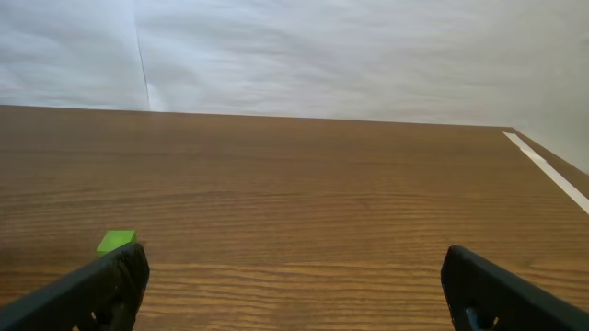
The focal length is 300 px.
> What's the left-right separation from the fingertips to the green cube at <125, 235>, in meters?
Roughly 0.174 m left for the green cube at <125, 235>.
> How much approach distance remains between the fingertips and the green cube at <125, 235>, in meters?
0.129 m in the pointing direction.
